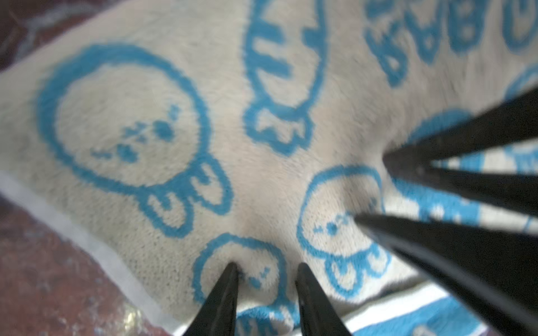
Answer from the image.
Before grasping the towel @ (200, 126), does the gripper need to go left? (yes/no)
yes
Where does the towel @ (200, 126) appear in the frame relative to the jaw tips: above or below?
above
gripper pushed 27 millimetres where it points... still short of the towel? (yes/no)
no
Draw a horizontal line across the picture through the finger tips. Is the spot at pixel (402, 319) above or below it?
below
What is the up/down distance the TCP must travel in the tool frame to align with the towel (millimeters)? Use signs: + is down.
-67
